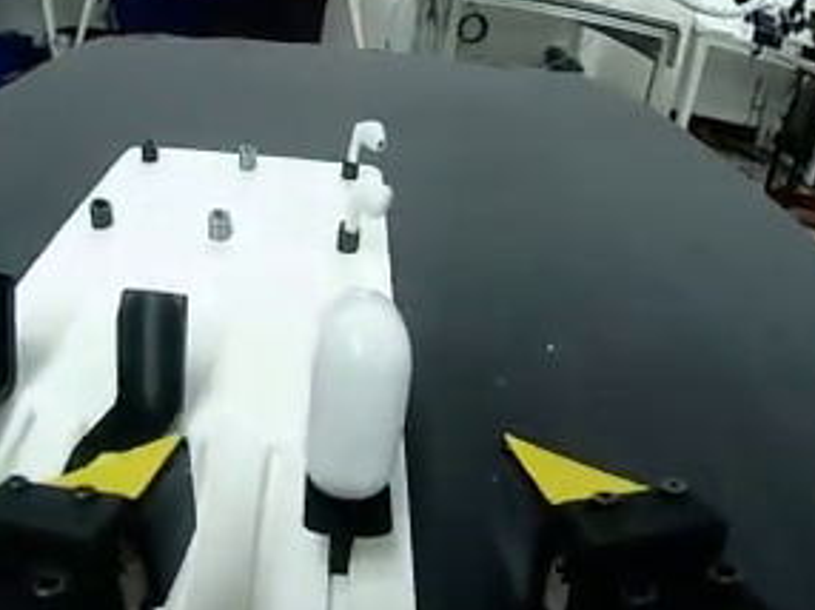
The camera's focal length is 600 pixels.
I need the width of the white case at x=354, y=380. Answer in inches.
The real width of the white case at x=354, y=380 is roughly 0.9 inches.
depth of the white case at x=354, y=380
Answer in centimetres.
From the viewpoint of this photo, the white case at x=354, y=380 is 12.9 centimetres away.
